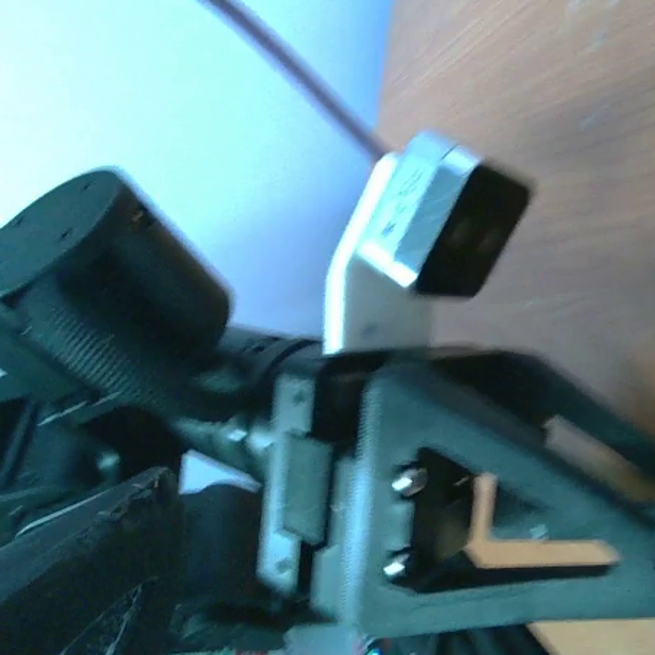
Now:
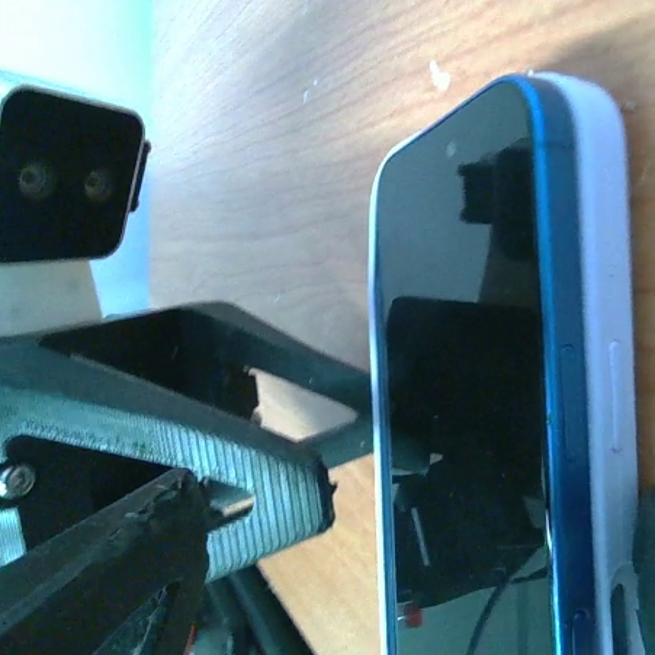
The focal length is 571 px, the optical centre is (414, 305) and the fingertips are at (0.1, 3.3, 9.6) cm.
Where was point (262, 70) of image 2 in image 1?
[526, 103]
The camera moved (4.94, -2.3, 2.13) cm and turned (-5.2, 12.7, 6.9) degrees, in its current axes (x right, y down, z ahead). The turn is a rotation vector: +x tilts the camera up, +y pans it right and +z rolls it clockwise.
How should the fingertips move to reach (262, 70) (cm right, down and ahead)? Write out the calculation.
In image 1: (526, 103)
Lens distortion: small
Without the rotation = (526, 103) rotated by (5.2, -12.7, -6.9) degrees = (371, 41)
Disparity in x = 371 - 262 = 109 px
Pixels from centre = 371 - 414 = -43 px
Depth = (focal length * move right - pixels from centre * move ahead) / disparity = (571 * 4.94 - (-43) * 2.13) / 109 = (2820.74 - (-91.59)) / 109 = 2912.33 / 109 = 26.7 cm
Right of the camera = (x - centre x) * depth / focal length = (262 - 414) * 26.7 / 571 = -7.1 cm
Down from the camera = (y - centre y) * depth / focal length = (70 - 305) * 26.7 / 571 = -11.0 cm
Offset = (right, down, depth) - fingertips = (-7.1, -11.0, 26.7) - (0.1, 3.3, 9.6) = (-7.2, -14.3, 17.1) cm
Would closing now pinch that exact spot? no
